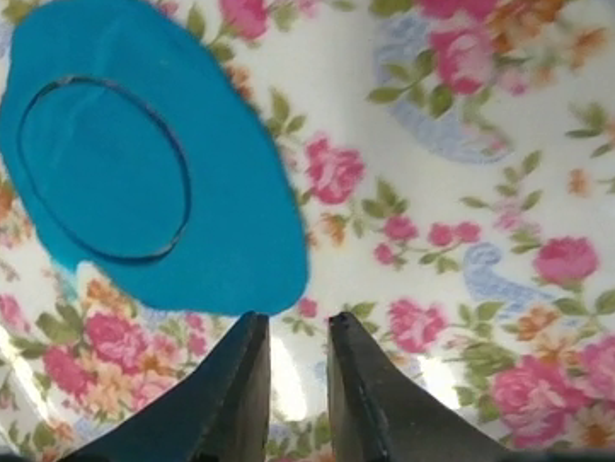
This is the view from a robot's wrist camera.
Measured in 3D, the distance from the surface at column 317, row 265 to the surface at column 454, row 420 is 14 cm.
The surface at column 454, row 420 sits 9 cm from the camera.
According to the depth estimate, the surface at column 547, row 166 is 18 cm from the camera.
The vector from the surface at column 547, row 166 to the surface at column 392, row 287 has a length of 6 cm.
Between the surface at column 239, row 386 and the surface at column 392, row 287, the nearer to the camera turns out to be the surface at column 239, row 386.
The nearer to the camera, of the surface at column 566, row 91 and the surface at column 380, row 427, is the surface at column 380, row 427.
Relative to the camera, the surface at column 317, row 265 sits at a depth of 23 cm.
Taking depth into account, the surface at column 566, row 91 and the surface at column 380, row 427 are 11 cm apart.
